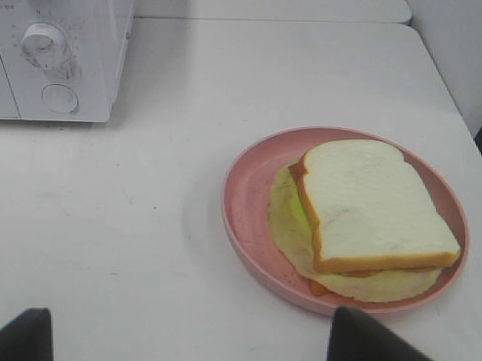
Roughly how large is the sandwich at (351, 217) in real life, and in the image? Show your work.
Actual size ≈ 14.9 cm
Edges: (312, 149), (399, 300)
Size in pixels = √((399 - 312)² + (300 - 149)²) = 174 px
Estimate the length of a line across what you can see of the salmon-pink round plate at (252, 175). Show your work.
Actual size ≈ 20.3 cm
Edges: (226, 223), (465, 216)
Size in pixels = √((465 - 226)² + (223 - 216)²) = 239 px
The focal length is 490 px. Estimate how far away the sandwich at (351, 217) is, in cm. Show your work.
Depth = focal length × actual size / size in pixels = 490 × 14.9 / 174 = 42.0 cm
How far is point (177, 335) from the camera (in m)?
0.381
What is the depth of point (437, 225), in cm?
38.8
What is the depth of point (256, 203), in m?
0.458
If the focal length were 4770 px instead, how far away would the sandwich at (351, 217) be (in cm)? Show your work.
Depth = focal length × actual size / size in pixels = 4770 × 14.9 / 174 = 408.5 cm
